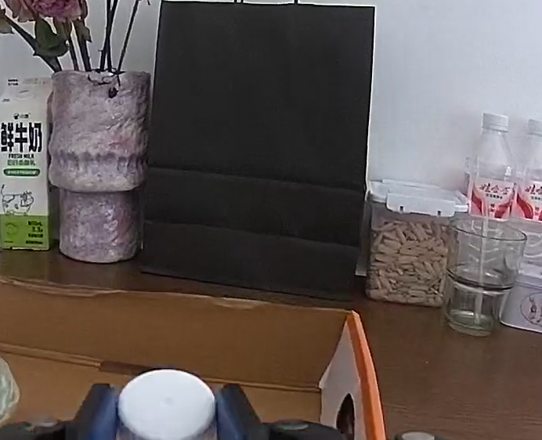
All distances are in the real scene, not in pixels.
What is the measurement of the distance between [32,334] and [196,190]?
281 millimetres

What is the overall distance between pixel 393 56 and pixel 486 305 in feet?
1.07

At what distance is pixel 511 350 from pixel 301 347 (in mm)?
263

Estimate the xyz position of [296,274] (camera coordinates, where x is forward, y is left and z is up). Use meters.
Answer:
(0.668, -0.030, -0.062)

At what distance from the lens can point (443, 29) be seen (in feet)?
2.28

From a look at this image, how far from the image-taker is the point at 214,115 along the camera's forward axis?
659 mm

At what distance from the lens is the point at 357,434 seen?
0.30 m

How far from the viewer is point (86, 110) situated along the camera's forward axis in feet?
2.18

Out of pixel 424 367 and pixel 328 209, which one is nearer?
pixel 424 367

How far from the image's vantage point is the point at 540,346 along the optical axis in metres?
0.57

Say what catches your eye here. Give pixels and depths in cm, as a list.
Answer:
- white-capped bottle (165, 412): 12.1 cm
- box (165, 330): 44.2 cm

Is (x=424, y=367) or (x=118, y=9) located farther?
(x=118, y=9)

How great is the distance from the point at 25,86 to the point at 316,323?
0.53 m

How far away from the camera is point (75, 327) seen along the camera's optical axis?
1.464 ft

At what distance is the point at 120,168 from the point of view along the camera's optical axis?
691 millimetres

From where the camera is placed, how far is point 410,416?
0.42 meters

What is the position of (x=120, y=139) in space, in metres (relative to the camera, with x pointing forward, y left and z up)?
(0.683, 0.179, 0.098)

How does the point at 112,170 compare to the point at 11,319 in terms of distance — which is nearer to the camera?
the point at 11,319
